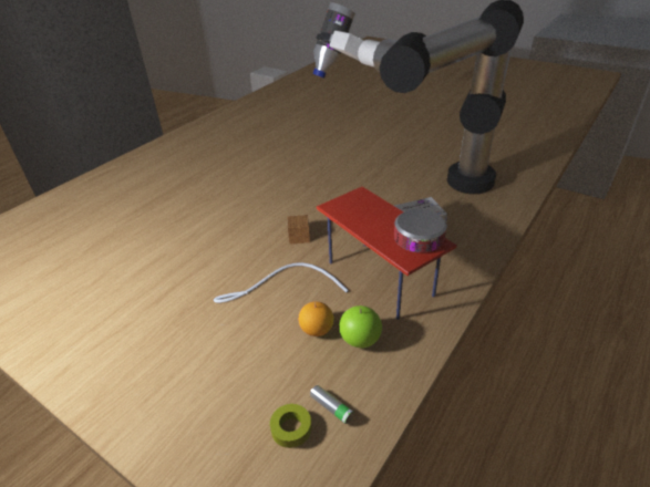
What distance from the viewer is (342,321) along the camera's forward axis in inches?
30.85

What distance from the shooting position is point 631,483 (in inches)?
54.74

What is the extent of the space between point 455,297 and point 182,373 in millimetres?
498

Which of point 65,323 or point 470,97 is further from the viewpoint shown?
point 470,97

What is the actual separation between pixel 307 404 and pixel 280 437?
75 mm

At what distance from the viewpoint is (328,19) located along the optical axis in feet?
3.61

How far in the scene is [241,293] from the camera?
90.9cm

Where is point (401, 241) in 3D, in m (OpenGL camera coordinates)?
(0.126, 0.002, -0.789)

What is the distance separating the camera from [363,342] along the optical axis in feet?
2.52

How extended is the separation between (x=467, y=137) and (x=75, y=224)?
934 mm

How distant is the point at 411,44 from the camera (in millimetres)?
878

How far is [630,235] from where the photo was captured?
7.550 ft

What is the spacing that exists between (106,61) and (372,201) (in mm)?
1540

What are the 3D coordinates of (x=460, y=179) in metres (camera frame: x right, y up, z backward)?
(0.324, 0.152, -1.150)

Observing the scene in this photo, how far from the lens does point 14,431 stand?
1611mm

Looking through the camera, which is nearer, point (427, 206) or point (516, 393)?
point (427, 206)

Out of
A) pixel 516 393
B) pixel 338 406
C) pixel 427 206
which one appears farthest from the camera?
pixel 516 393

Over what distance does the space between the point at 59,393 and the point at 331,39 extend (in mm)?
849

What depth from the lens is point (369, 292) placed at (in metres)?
0.91

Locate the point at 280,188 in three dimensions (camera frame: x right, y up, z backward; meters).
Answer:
(-0.111, 0.138, -1.216)

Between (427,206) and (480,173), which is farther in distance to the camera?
(480,173)

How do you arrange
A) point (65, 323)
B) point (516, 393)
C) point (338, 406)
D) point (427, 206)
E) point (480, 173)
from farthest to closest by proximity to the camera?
1. point (516, 393)
2. point (480, 173)
3. point (427, 206)
4. point (65, 323)
5. point (338, 406)

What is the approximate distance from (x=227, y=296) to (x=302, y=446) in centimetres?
33.9
